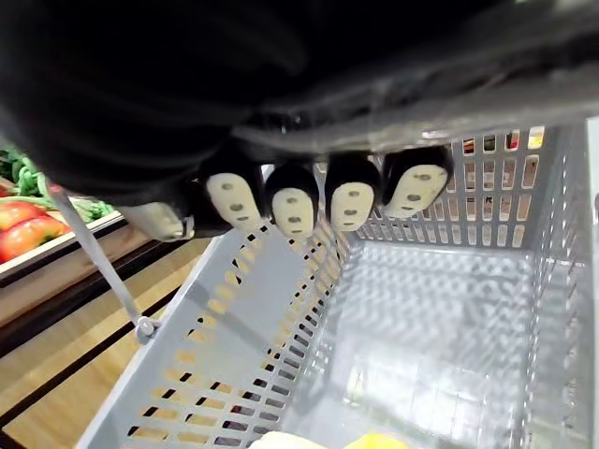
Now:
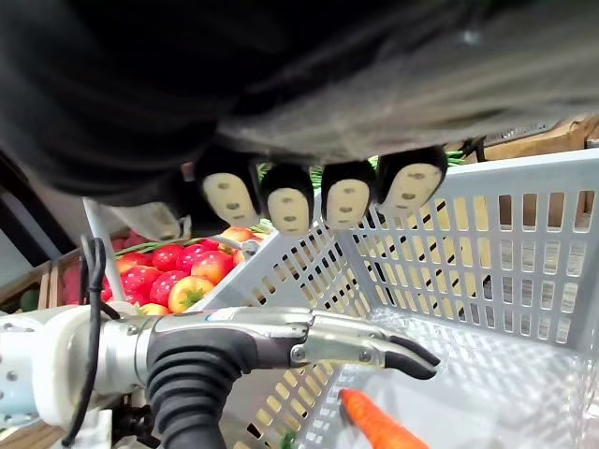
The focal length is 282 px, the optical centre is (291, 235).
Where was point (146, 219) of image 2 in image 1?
on the gripper
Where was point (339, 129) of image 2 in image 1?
moved
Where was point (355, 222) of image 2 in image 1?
moved
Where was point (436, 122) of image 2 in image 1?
moved
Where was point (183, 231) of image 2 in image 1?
on the gripper
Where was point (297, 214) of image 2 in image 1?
moved
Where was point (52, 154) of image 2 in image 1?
on the gripper
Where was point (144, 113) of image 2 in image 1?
on the gripper
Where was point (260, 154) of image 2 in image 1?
on the gripper
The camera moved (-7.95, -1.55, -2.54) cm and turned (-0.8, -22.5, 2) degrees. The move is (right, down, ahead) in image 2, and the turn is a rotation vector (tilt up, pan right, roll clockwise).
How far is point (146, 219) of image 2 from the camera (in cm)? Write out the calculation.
Match in image 1: it moves with the camera, so can't triangulate
Depth by eye ≈ 8.6 cm
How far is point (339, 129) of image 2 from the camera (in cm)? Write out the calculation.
Match in image 1: it moved, so can't triangulate
Depth by eye ≈ 6.3 cm
